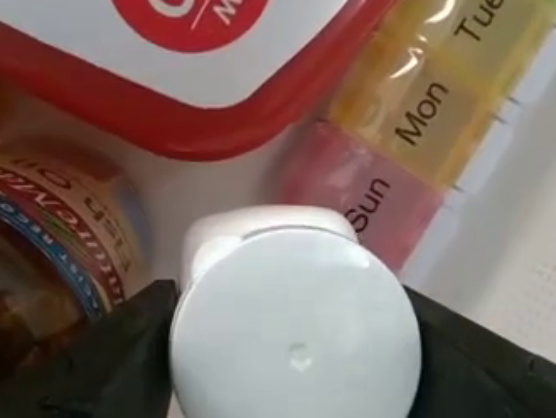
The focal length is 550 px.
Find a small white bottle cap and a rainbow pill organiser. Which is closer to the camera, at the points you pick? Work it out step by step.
Small white bottle cap: pixel (295, 339), depth ≈ 8.2 cm
Rainbow pill organiser: pixel (464, 53), depth ≈ 16.1 cm
Compare the depths: 8.2 < 16.1
Closer: small white bottle cap
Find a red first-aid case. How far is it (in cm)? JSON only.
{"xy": [179, 19], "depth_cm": 9.4}
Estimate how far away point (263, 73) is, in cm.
9.9
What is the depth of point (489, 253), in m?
0.182
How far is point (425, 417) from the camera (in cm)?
8.8
